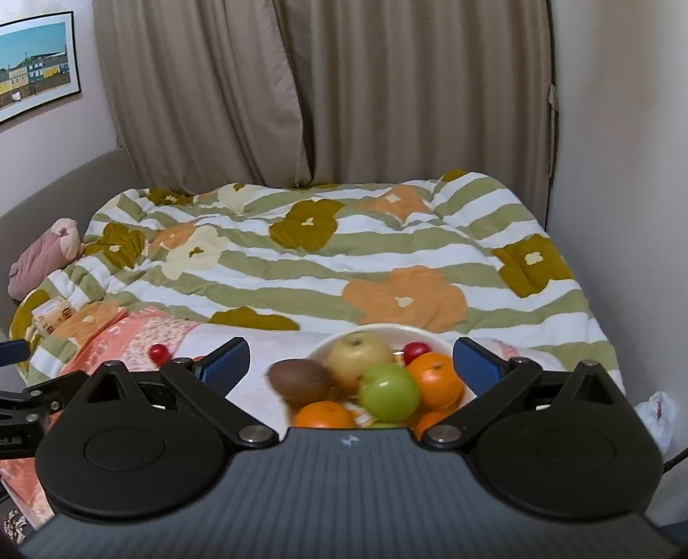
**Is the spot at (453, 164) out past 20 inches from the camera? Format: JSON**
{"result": true}

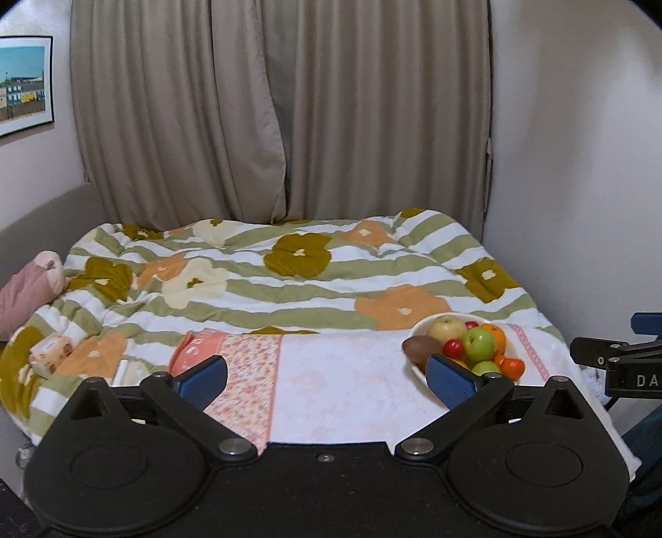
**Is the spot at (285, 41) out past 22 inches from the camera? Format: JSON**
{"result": true}

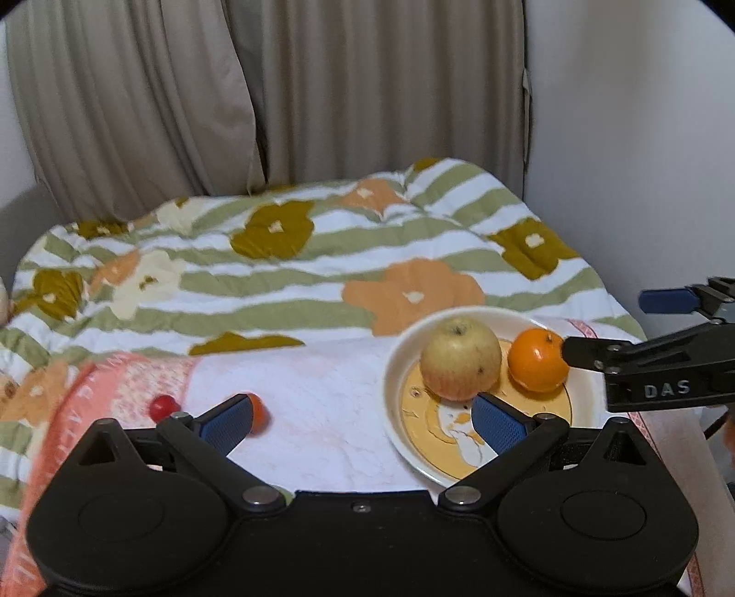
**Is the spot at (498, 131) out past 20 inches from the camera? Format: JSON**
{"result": true}

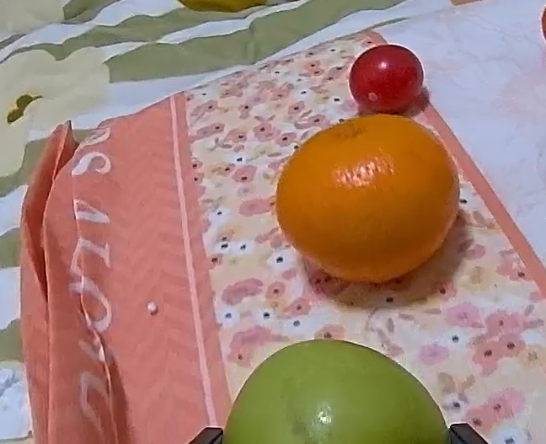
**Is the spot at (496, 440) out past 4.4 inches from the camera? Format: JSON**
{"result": true}

